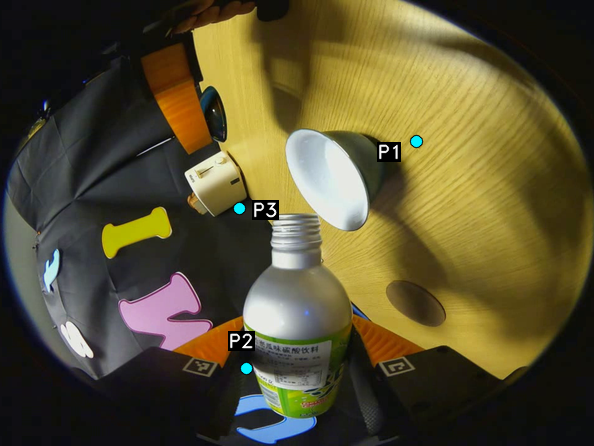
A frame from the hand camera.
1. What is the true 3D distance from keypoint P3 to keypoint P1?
Approximately 65.9 cm.
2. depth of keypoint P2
Approximately 8.7 cm.
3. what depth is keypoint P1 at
Maybe 10.3 cm.
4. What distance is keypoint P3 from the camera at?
Roughly 69.5 cm.
